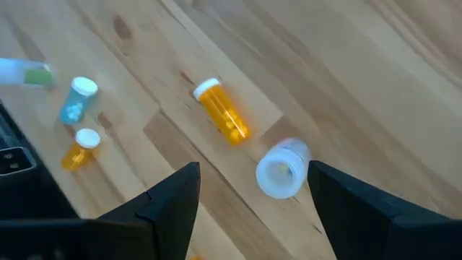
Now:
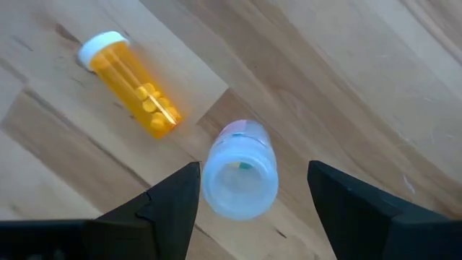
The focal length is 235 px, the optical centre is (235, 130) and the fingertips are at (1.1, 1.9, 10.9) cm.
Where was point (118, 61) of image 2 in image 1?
[214, 95]
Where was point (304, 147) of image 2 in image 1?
[337, 162]
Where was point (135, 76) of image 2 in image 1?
[223, 104]
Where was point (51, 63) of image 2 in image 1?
[175, 94]
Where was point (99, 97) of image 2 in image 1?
[200, 116]
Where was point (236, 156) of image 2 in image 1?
[277, 160]
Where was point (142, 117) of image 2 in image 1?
[225, 131]
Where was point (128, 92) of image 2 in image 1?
[218, 115]
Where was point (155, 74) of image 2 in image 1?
[235, 103]
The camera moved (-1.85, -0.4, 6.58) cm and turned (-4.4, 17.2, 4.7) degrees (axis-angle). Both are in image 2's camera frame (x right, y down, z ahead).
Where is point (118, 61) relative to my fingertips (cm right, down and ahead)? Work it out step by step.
In image 1: (214, 95)
Lens distortion: small, but the parallax is too slight for a reliable depth
Estimated depth: about 13.2 cm
Right of the camera = (x - centre x) * depth / focal length = (118 - 235) * 13.2 / 235 = -6.6 cm
Down from the camera = (y - centre y) * depth / focal length = (61 - 130) * 13.2 / 235 = -3.9 cm
Offset = (right, down, depth) - fingertips = (-6.6, -3.9, 13.2) - (1.1, 1.9, 10.9) = (-7.7, -5.8, 2.3) cm
Would the fingertips close on that exact spot? no
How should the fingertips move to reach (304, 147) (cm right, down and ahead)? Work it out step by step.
In image 1: (337, 162)
Lens distortion: small
With the camera's turn undone = (337, 162) rotated by (4.4, -17.2, -4.7) degrees = (262, 137)
Shift in x = 262 - 304 = -42 px
Pixels from centre = 262 - 235 = 27 px
Depth = (focal length * move right - pixels from centre * move ahead) / shift = (235 * (-1.85) - 27 * 6.58) / (-42) = (-434.75 - 177.66) / (-42) = -612.41 / (-42) = 14.6 cm
Right of the camera = (x - centre x) * depth / focal length = (304 - 235) * 14.6 / 235 = 4.3 cm
Down from the camera = (y - centre y) * depth / focal length = (147 - 130) * 14.6 / 235 = 1.1 cm
Offset = (right, down, depth) - fingertips = (4.3, 1.1, 14.6) - (1.1, 1.9, 10.9) = (3.2, -0.8, 3.7) cm
Would the fingertips close on that exact spot? no
